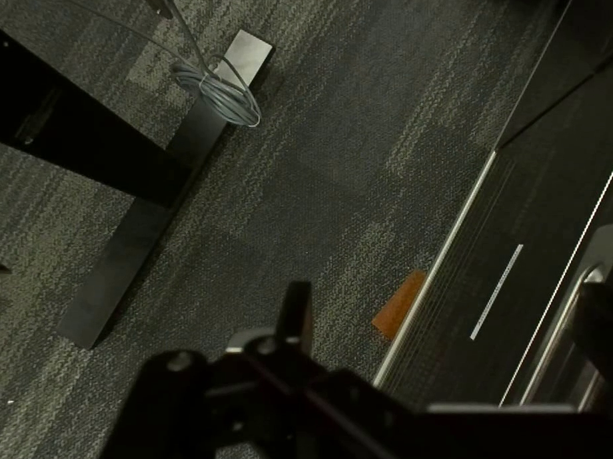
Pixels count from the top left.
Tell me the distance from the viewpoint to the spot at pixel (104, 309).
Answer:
The camera sees the spot at pixel (104, 309) at a depth of 88.3 centimetres.
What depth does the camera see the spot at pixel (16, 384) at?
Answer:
In this image, the depth of the spot at pixel (16, 384) is roughly 93.8 centimetres.
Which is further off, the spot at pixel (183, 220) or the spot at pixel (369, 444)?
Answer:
Comparing how far the spot at pixel (183, 220) and the spot at pixel (369, 444) are from the camera, the farther is the spot at pixel (183, 220).
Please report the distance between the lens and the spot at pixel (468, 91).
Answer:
Seen from the camera, the spot at pixel (468, 91) lies at a depth of 91.0 centimetres.
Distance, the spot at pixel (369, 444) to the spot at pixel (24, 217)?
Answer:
Going straight from the spot at pixel (369, 444) to the spot at pixel (24, 217) covers 103.4 centimetres.
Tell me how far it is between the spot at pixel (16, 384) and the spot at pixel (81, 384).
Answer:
The estimated distance from the spot at pixel (81, 384) to the spot at pixel (16, 384) is 11.6 centimetres.
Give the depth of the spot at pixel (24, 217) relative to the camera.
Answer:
The camera sees the spot at pixel (24, 217) at a depth of 96.3 centimetres.
